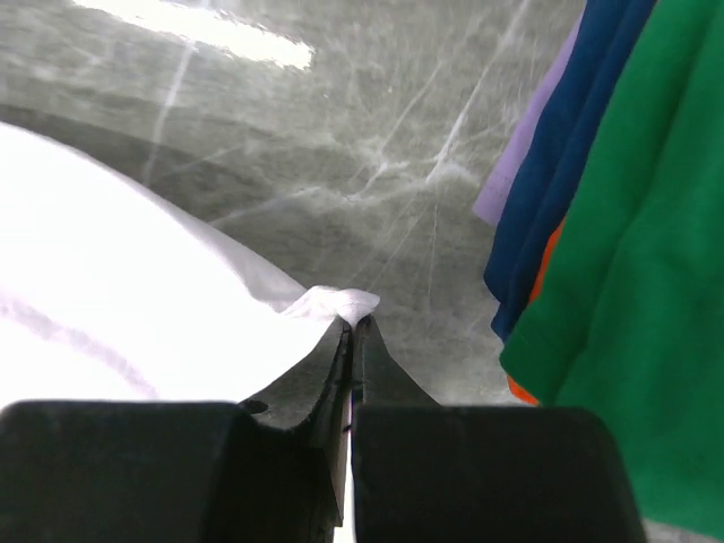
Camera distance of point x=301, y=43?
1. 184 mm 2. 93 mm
1.
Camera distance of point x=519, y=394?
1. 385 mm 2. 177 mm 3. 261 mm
2.
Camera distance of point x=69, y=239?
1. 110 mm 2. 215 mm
2.
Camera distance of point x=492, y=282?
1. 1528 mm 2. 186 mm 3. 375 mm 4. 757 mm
2.
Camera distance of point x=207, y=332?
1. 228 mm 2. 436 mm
1.
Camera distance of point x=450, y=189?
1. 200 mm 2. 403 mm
1.
